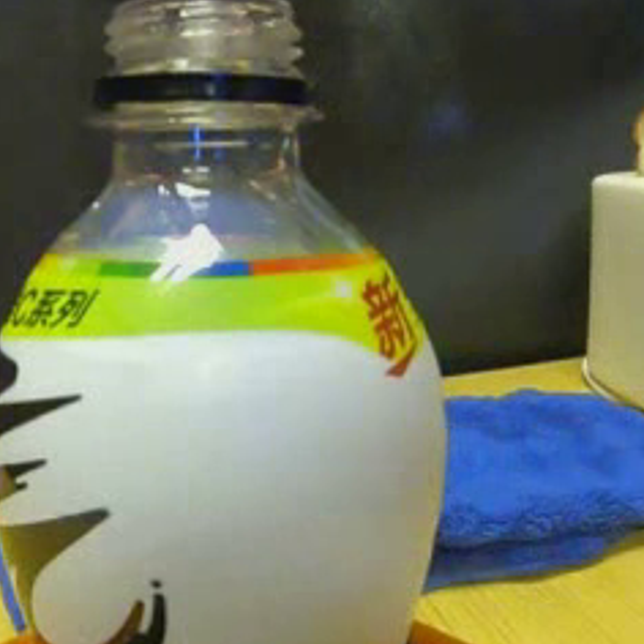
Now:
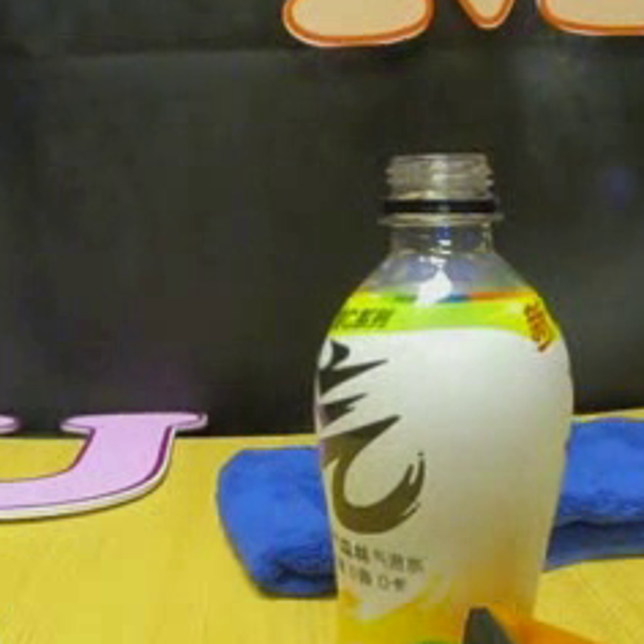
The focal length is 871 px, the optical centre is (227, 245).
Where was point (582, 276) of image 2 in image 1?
[412, 225]
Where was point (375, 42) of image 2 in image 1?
out of view
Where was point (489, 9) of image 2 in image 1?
out of view
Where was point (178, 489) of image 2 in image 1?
out of view
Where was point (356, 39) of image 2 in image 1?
out of view
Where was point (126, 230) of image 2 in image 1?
out of view
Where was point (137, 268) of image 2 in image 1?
out of view
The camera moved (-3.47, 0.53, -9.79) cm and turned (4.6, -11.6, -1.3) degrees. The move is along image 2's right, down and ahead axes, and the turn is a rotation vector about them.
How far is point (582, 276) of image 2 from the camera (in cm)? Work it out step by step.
In image 1: (412, 225)
Lens distortion: too large to triangulate
Estimated depth ≈ 68.4 cm
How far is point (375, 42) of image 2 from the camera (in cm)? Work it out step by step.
In image 1: out of view, so can't triangulate
Estimated depth ≈ 69.4 cm
